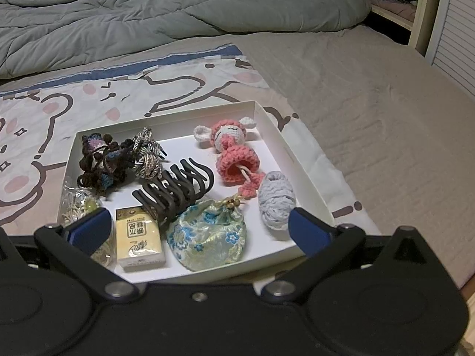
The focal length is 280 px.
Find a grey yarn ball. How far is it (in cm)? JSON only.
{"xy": [276, 202], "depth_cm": 30.7}
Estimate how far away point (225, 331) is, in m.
0.04
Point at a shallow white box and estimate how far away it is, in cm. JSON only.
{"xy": [277, 132], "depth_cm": 40.1}
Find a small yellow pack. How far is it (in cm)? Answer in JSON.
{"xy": [139, 234], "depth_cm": 30.1}
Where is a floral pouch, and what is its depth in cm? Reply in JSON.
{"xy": [206, 234], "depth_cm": 29.7}
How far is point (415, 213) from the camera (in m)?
0.33
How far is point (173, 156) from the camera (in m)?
0.44
